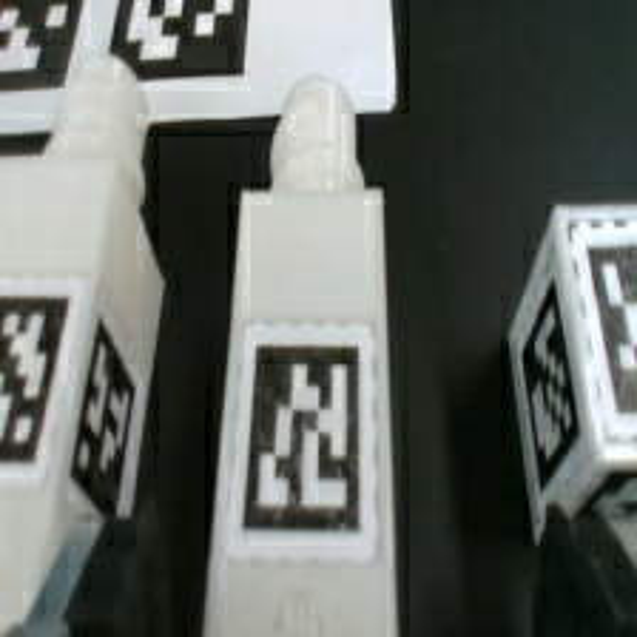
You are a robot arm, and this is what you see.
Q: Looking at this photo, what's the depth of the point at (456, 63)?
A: 0.147 m
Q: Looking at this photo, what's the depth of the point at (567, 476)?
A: 0.088 m
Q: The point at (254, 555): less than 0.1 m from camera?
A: yes
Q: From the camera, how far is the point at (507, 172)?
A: 0.133 m
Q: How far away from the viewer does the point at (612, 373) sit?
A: 0.081 m
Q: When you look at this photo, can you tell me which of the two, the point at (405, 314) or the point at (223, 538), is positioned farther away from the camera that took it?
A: the point at (405, 314)
